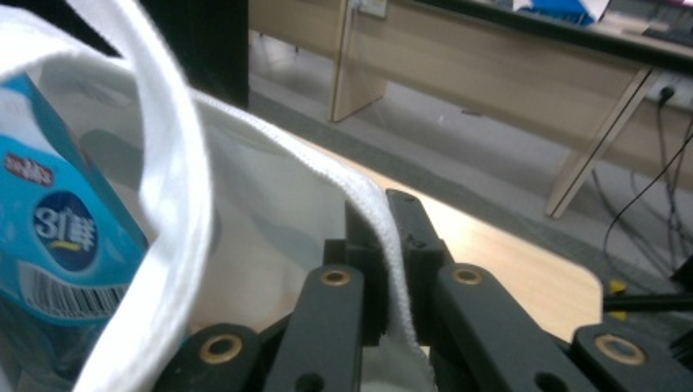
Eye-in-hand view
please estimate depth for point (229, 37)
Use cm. 151 cm.
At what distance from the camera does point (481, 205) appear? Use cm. 166 cm.
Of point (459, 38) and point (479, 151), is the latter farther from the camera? Yes.
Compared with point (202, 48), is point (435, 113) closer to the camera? No.
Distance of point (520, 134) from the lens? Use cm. 226 cm.
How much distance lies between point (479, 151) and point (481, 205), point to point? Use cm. 49 cm.
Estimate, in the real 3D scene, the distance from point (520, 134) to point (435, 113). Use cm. 55 cm.
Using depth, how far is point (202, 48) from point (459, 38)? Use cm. 104 cm.
